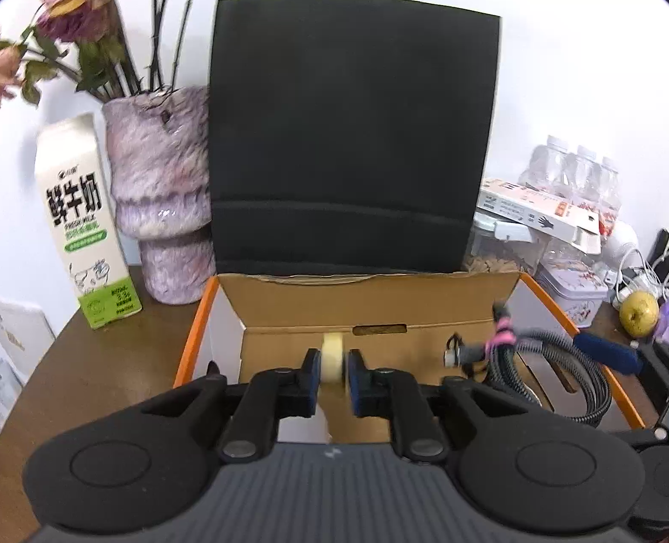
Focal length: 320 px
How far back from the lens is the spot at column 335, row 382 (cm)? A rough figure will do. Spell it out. thirteen centimetres
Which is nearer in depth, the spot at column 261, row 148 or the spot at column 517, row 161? the spot at column 261, row 148
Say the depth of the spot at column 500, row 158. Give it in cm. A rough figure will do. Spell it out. thirty-six centimetres
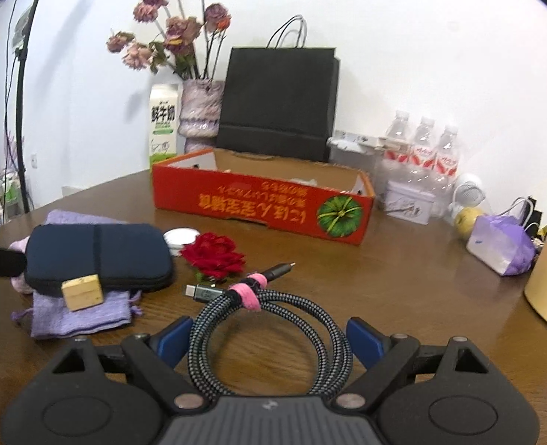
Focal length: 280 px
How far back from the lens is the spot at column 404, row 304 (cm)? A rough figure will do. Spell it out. twenty-four centimetres
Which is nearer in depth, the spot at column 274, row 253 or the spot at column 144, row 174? the spot at column 274, row 253
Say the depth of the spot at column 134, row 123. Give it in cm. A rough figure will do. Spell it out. eighty-two centimetres
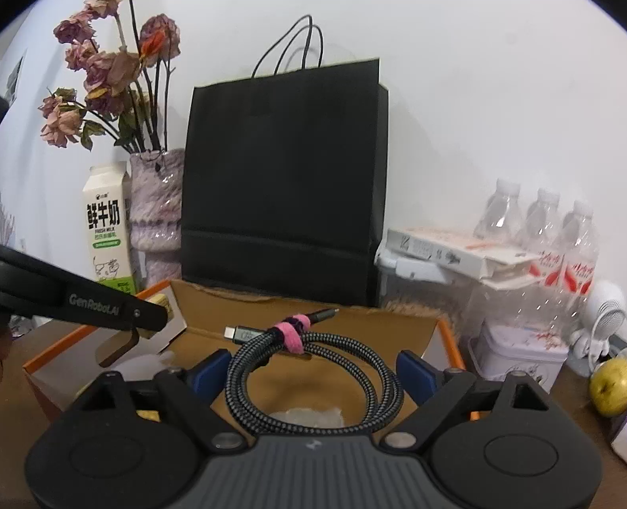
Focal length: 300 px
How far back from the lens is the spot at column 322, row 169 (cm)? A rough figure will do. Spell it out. twenty-nine centimetres
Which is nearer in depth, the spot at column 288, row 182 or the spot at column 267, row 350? the spot at column 267, row 350
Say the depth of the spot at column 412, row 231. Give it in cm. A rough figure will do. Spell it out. thirty-one centimetres
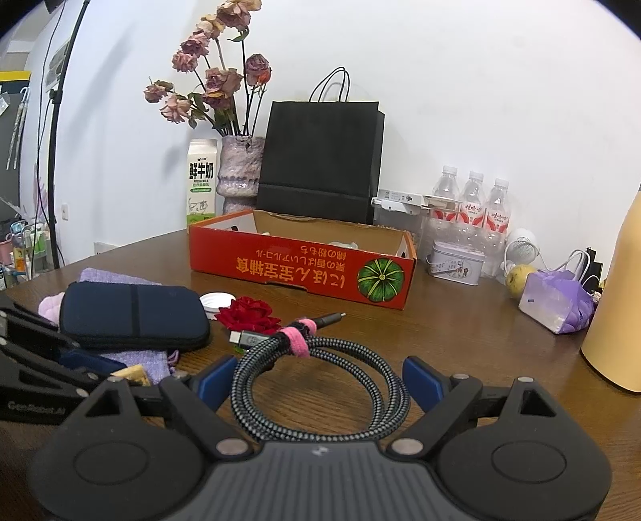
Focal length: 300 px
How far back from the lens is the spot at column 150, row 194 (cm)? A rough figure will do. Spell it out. eighty-eight centimetres
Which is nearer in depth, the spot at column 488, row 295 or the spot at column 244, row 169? the spot at column 488, row 295
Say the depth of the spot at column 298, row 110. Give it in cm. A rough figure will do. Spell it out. fifty-five centimetres
